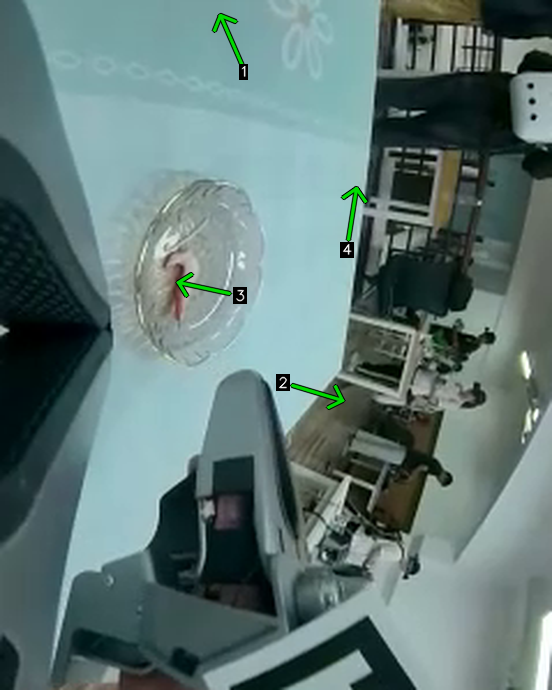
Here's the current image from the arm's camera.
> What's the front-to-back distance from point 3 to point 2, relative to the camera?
377.2 centimeters more distance.
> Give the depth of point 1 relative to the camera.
Estimated at 21.9 centimeters.
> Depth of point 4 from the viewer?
Close to 58.5 centimeters.
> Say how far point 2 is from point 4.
Best guess: 364.7 centimeters.
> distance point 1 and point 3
23.6 centimeters or so.
